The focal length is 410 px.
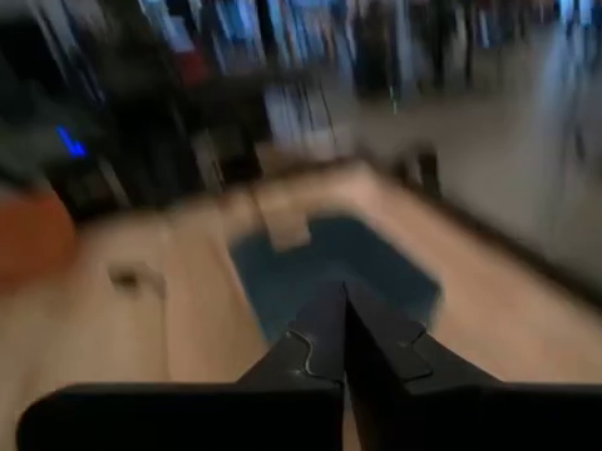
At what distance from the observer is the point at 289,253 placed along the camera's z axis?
0.400 meters

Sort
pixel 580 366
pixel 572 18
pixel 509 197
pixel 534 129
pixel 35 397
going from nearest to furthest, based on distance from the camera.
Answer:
pixel 580 366, pixel 35 397, pixel 509 197, pixel 534 129, pixel 572 18

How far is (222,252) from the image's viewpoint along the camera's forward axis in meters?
0.554

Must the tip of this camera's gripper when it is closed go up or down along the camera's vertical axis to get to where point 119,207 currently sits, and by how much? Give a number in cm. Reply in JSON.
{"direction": "up", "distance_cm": 3.7}

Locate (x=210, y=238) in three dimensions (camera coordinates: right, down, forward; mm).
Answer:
(-132, 19, 591)

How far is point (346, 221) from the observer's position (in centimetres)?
39.7

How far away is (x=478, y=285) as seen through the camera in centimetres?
42.7

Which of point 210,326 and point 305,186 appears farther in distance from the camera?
point 305,186

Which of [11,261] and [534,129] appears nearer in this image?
[11,261]

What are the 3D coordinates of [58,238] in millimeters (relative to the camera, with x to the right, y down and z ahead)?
(-333, 18, 552)

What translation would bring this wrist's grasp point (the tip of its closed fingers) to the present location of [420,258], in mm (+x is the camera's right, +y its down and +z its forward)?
(132, 20, 373)

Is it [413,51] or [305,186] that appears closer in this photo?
[305,186]

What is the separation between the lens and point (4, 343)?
43.6 centimetres

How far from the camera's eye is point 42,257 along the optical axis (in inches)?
21.08

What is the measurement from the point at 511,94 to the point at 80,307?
4.552 meters

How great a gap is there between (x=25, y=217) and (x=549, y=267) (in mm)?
710

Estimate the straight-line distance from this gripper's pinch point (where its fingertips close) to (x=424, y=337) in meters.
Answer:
0.039

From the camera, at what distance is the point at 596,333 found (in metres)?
0.351

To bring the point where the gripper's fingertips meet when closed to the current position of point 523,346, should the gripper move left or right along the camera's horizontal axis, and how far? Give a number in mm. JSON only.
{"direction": "right", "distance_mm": 182}

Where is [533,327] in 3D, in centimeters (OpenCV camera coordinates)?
(21.0, 9.3, 36.5)

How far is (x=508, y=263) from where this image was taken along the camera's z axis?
1.489ft

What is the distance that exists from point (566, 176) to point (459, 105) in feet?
6.116

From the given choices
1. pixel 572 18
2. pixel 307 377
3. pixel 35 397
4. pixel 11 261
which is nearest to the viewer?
pixel 307 377

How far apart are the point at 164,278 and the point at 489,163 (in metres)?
2.764

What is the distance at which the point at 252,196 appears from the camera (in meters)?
0.712

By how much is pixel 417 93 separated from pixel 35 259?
4.476 meters

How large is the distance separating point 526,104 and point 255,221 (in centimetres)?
403.8
